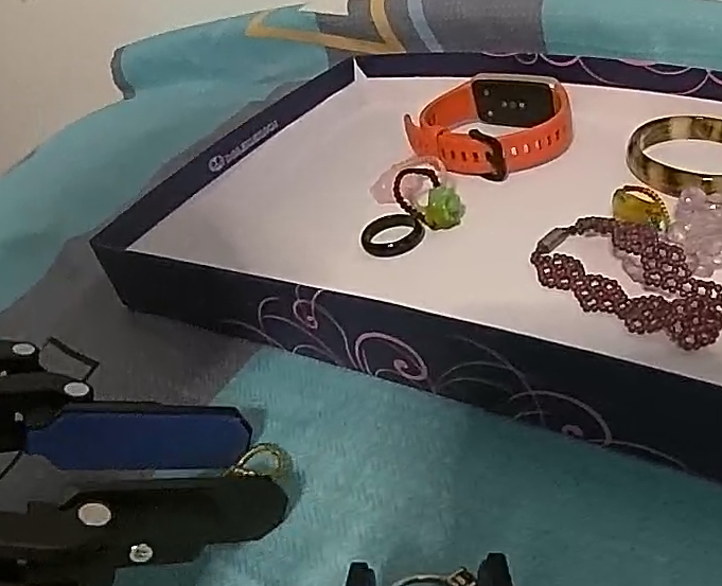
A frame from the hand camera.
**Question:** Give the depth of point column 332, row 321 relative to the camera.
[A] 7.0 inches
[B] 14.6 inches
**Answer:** [A]

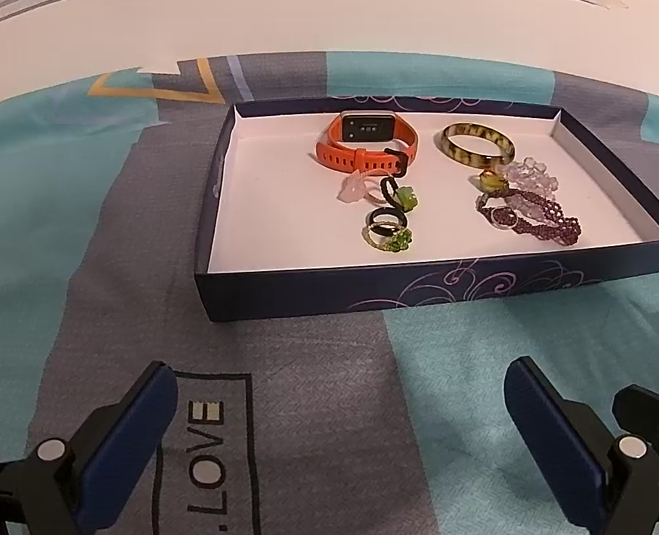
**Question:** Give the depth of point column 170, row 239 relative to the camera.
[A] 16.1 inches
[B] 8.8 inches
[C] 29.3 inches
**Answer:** [B]

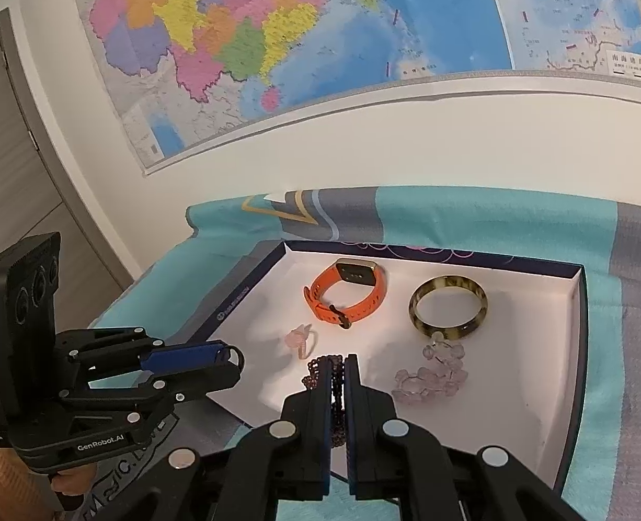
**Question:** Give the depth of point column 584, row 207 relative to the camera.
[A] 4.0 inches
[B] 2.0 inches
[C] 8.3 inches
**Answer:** [C]

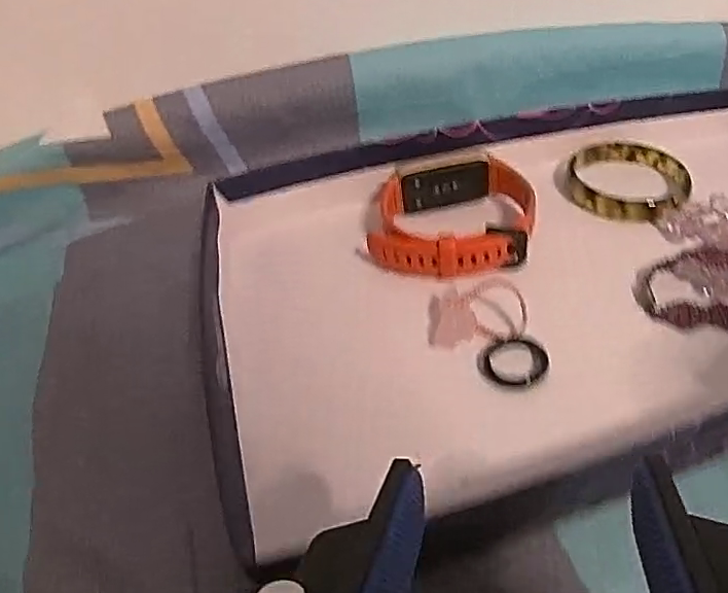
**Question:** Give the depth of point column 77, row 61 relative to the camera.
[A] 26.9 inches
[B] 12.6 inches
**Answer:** [B]

